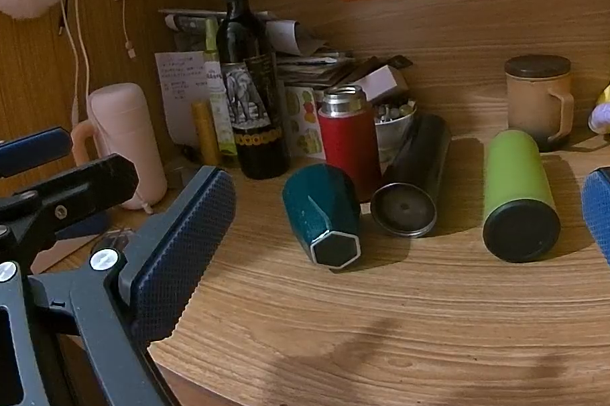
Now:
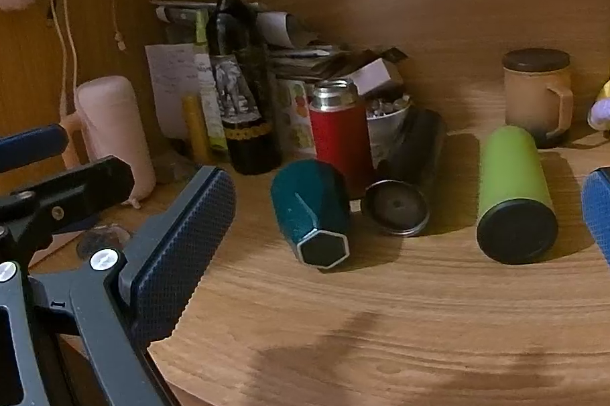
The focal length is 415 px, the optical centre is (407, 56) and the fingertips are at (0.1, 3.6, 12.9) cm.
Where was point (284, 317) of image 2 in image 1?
[297, 316]
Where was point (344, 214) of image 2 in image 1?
[354, 216]
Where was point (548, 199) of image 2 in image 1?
[551, 200]
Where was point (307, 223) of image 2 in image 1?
[319, 225]
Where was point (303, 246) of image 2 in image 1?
[316, 247]
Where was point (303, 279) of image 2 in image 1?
[313, 279]
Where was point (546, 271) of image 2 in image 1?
[548, 269]
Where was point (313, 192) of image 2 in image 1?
[325, 195]
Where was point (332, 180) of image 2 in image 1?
[343, 184]
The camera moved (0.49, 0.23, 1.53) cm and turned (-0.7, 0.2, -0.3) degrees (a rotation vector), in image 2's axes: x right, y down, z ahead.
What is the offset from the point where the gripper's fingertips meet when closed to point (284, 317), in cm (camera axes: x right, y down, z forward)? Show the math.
Match in image 1: (297, 316)
Lens distortion: too large to triangulate
Depth by eye ~ 26.0 cm
Right of the camera ~ -9.4 cm
Down from the camera ~ 19.9 cm
Offset = (right, down, depth) - fingertips = (-9.4, 19.9, 26.0) - (0.1, 3.6, 12.9) = (-9.5, 16.3, 13.1) cm
Between the fingers? no
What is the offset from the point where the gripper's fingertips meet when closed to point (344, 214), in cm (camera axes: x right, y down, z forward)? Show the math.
Match in image 1: (354, 216)
Lens distortion: small
Corrected for the turn = (354, 216) rotated by (0.7, -0.2, 0.3) degrees = (352, 210)
Parallax in x = 352 - 344 = 8 px, too small to triangulate
Depth by eye ~ 33.1 cm
Right of the camera ~ -5.4 cm
Down from the camera ~ 13.3 cm
Offset = (right, down, depth) - fingertips = (-5.4, 13.3, 33.1) - (0.1, 3.6, 12.9) = (-5.5, 9.7, 20.2) cm
Between the fingers? no
